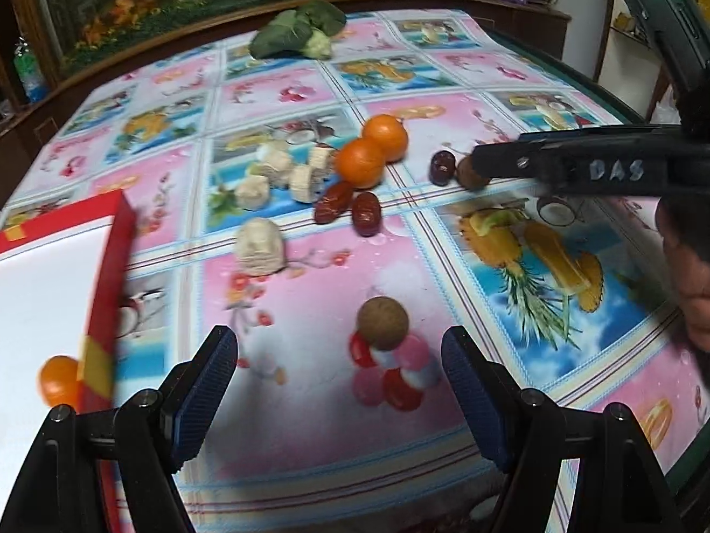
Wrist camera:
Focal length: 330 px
Prompt: Relative to the red-rimmed box at column 63, row 305, is the camera's pointing error a rightward one?
Response: yes

Prompt: To make the small round brown fruit at column 383, row 320 as far from the camera as the orange at column 386, row 130, which way would the small round brown fruit at column 383, row 320 need to move, away from the camera or toward the camera?
Response: away from the camera

